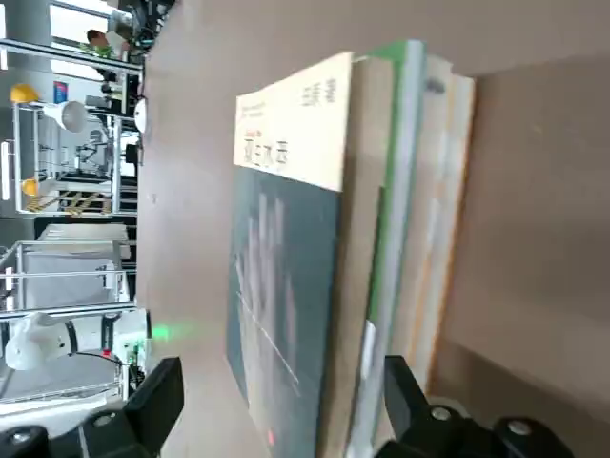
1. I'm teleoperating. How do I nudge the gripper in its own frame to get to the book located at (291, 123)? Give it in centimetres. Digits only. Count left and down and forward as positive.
(-0.1, -10.4, +4.0)
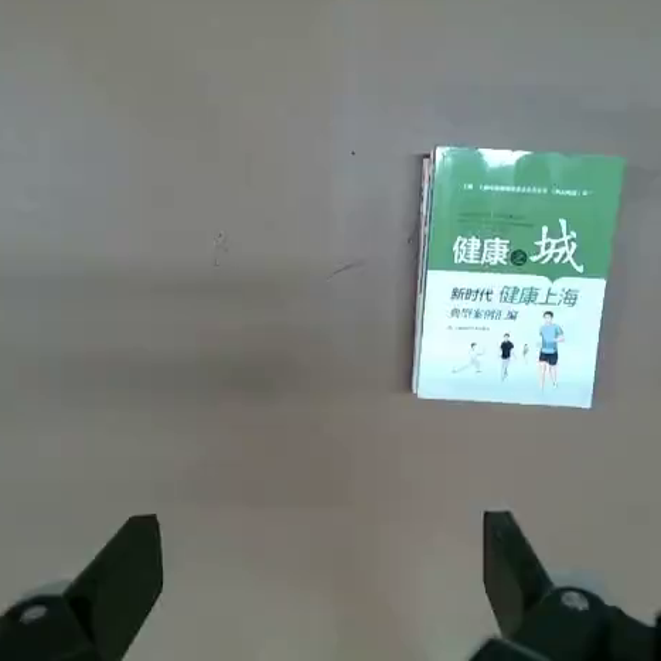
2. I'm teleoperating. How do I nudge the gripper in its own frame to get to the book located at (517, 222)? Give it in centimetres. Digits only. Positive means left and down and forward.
(-15.6, -10.7, +36.8)
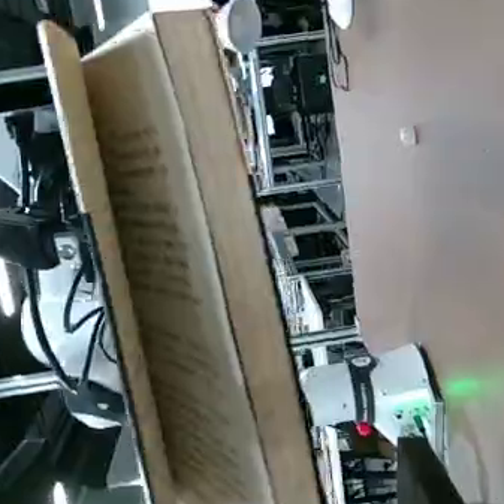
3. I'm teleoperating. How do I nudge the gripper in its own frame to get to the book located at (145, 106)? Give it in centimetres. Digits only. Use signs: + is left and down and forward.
(+2.1, -8.8, +0.3)
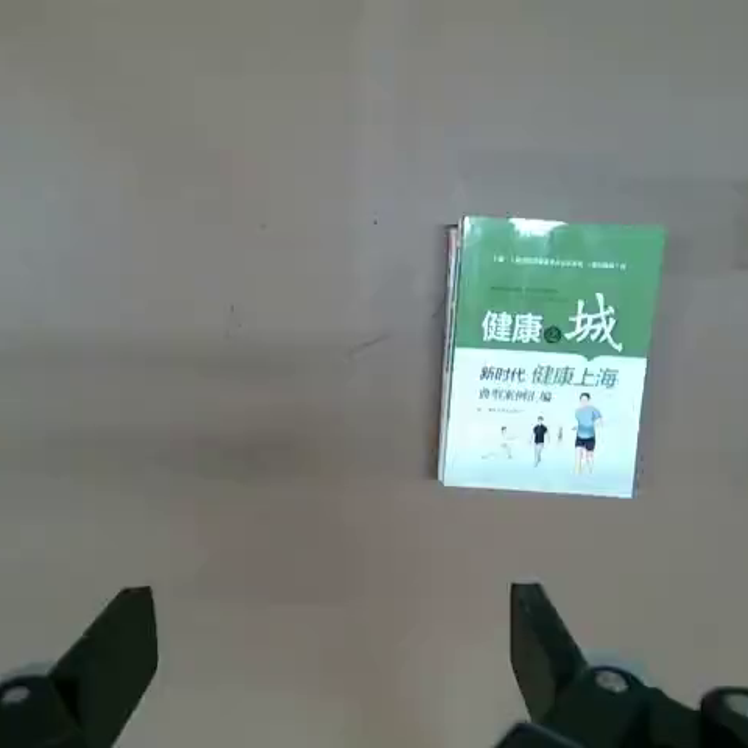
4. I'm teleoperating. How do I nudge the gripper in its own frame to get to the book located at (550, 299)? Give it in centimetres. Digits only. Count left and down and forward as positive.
(-16.3, -7.8, +38.0)
